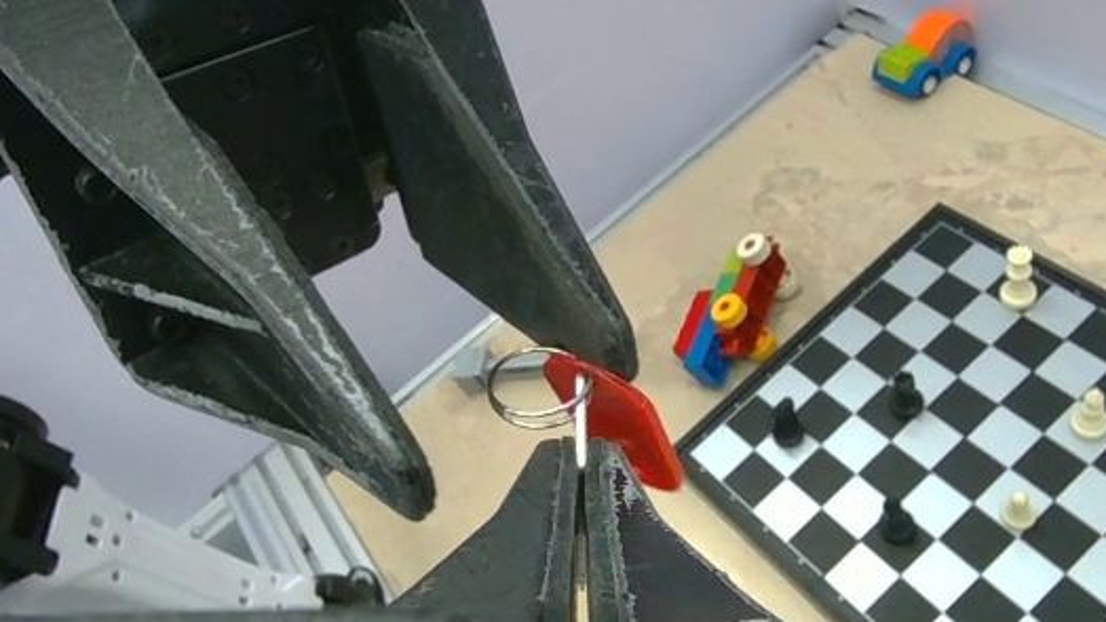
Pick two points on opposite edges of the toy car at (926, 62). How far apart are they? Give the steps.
Real span ≈ 9.5 cm
Opposite edges: (893, 92), (968, 24)
Apparent span = √((968 - 893)² + (92 - 24)²) = 101 px
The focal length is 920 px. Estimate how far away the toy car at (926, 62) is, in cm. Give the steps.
Depth = focal length × real span / apparent span = 920 × 9.5 / 101 = 86.5 cm
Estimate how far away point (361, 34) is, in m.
0.163
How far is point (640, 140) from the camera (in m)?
0.947
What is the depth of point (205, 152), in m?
0.133
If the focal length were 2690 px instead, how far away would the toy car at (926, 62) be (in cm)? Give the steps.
Depth = focal length × real span / apparent span = 2690 × 9.5 / 101 = 253.0 cm
